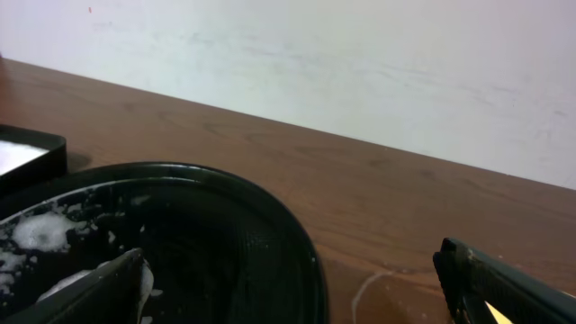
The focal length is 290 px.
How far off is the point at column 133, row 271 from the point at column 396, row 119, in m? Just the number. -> 0.545
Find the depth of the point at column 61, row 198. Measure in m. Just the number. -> 0.342
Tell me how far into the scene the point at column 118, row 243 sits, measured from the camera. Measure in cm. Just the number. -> 29.8
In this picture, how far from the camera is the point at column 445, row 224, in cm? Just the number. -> 38.6
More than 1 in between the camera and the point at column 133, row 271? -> Yes
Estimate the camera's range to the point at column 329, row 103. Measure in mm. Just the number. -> 583
